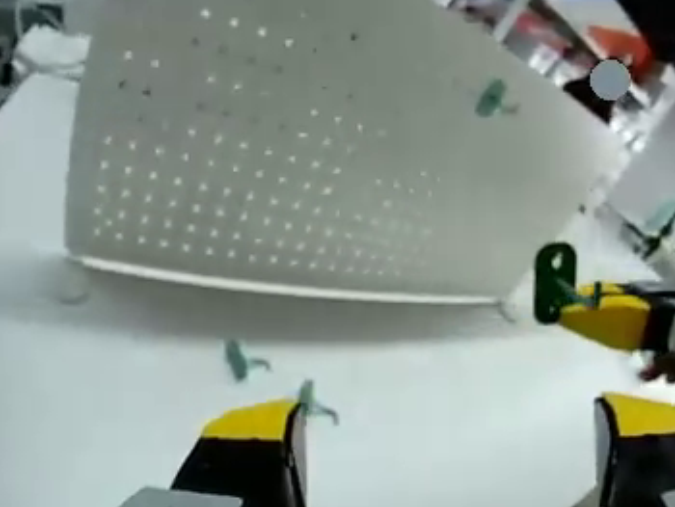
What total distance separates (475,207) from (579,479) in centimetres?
40.4

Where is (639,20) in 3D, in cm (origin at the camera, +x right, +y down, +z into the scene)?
(303.0, -245.9, 289.8)

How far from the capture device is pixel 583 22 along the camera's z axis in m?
3.000

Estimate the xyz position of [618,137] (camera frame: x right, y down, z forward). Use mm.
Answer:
(440, -182, 522)

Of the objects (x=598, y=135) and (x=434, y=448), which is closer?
(x=434, y=448)

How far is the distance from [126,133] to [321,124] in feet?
0.607

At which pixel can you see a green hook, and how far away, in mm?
[554, 282], 180 mm

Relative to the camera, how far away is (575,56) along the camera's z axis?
3.022 metres

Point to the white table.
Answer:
(54, 357)

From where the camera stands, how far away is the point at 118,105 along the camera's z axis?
0.300 metres

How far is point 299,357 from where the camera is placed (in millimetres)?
441

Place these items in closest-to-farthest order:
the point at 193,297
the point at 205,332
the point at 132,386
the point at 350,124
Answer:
1. the point at 132,386
2. the point at 350,124
3. the point at 205,332
4. the point at 193,297

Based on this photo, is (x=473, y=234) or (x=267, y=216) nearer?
(x=267, y=216)

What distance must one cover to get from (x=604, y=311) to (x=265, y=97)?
0.308m

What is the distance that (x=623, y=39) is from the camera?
3.197m

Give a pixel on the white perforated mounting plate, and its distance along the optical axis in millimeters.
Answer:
(286, 124), 363 millimeters

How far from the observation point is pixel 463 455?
406mm

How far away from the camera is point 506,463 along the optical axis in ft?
1.351

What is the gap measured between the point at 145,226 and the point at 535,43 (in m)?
3.139

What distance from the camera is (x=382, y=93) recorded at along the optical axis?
367 mm
